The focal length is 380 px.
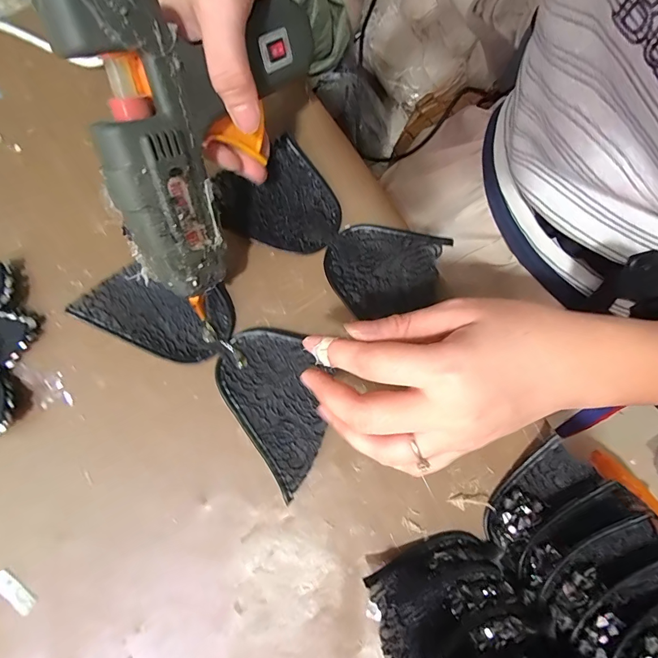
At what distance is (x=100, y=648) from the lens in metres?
0.261

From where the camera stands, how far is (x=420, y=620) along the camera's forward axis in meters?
0.231

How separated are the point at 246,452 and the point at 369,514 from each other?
99mm

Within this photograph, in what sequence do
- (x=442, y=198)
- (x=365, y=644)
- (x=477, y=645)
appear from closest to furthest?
(x=477, y=645) → (x=365, y=644) → (x=442, y=198)

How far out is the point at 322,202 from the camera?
0.314m

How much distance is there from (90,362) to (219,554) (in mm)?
173

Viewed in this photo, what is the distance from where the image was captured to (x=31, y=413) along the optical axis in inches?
11.63

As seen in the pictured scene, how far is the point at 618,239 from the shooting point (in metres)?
0.311

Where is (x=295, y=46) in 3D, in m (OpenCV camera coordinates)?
(-0.022, -0.186, 0.257)

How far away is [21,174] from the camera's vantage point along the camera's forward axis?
33.7cm

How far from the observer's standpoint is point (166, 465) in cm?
28.5

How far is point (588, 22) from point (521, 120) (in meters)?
0.081

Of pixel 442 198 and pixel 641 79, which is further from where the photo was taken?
pixel 442 198

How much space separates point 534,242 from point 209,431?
0.339 meters

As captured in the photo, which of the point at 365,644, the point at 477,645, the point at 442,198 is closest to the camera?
the point at 477,645

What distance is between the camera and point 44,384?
0.299 meters

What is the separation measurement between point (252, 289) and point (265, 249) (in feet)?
0.113

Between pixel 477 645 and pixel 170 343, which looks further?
pixel 170 343

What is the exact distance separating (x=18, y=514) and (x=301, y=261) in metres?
0.274

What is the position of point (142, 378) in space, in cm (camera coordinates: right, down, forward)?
(-14.1, 3.8, 29.5)

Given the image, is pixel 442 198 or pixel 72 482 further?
pixel 442 198

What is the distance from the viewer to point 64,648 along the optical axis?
0.262m

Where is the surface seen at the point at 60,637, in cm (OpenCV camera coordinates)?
(-18.3, 21.1, 26.4)
